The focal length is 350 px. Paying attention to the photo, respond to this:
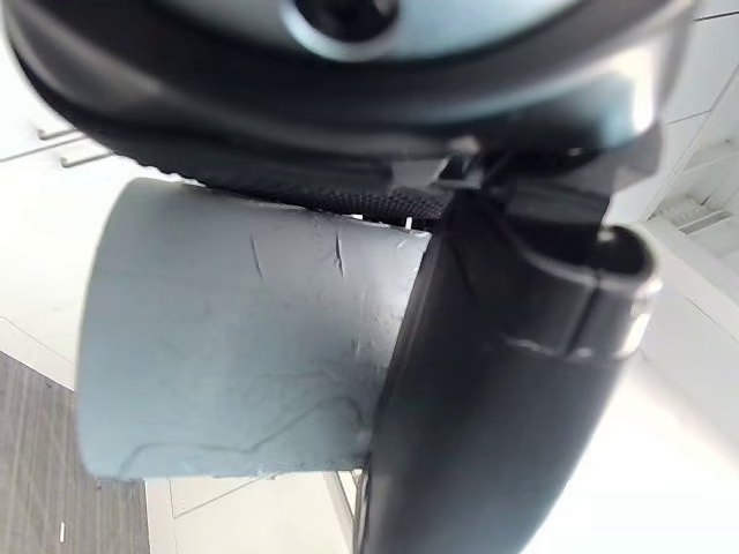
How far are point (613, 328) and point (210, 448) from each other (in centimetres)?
8.0

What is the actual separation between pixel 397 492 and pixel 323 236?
0.190 ft

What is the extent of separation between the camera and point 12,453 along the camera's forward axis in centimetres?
95.2

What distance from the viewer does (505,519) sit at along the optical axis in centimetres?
6.6

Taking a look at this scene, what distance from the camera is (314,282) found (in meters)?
0.079

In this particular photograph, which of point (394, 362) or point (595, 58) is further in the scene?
point (394, 362)

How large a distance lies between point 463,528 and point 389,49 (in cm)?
8.2

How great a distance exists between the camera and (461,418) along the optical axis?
0.061 metres

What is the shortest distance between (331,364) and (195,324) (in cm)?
3.0

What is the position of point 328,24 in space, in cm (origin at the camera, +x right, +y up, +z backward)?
(-0.7, 3.4, -4.5)

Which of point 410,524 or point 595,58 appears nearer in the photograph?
point 595,58

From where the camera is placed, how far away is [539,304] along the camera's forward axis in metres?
0.051

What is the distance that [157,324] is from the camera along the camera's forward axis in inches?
2.83

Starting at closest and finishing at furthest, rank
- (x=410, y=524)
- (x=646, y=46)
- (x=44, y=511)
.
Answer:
(x=646, y=46), (x=410, y=524), (x=44, y=511)

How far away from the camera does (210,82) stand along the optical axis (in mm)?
47

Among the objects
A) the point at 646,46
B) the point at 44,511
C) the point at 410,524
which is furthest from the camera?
the point at 44,511

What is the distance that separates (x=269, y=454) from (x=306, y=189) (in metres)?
0.058

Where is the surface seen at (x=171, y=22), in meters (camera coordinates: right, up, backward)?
(-0.028, 0.035, -0.045)

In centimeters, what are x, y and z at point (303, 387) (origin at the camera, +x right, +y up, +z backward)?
(-1.8, -2.1, -7.7)

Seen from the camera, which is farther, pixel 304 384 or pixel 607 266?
pixel 304 384

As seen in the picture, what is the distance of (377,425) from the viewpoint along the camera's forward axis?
0.255ft

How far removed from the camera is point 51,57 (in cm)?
4.7

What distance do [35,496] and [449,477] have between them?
145.1 cm
